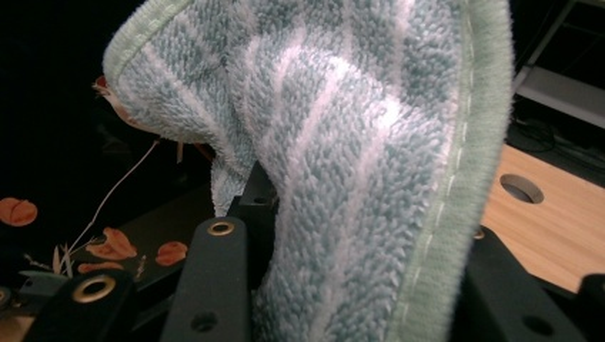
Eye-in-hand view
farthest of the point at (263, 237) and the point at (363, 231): The point at (263, 237).
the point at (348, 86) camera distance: 2.7in.
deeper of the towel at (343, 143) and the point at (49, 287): The point at (49, 287).
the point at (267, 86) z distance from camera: 3.1in.
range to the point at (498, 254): 2.7in.
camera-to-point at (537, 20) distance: 52.1in.
